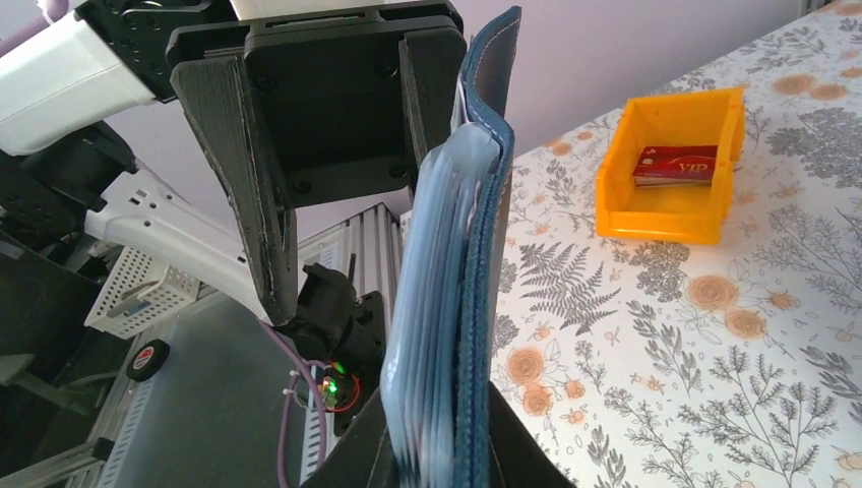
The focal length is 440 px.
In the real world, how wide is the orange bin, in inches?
4.8 inches
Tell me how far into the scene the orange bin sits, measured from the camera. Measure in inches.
20.6 inches
